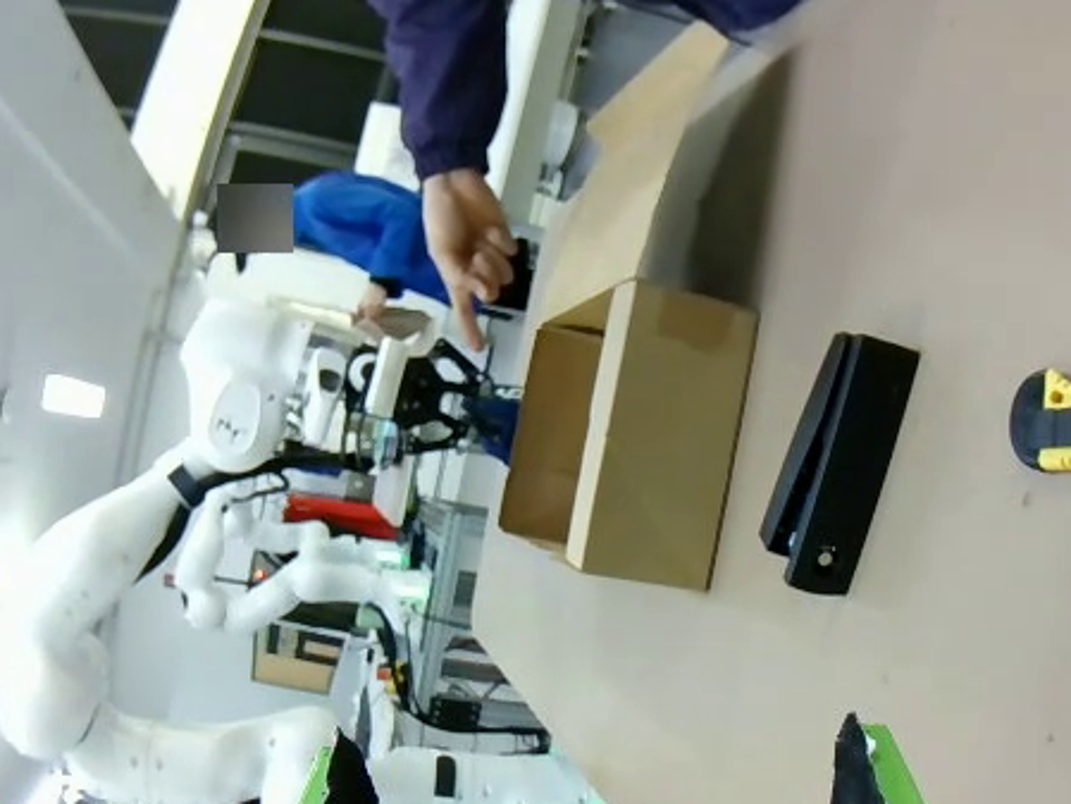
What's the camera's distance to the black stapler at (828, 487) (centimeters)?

Roughly 39.0cm from the viewpoint.

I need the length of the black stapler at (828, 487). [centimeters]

Roughly 12.0cm.

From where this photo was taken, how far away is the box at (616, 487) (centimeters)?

Estimated at 51.6cm.

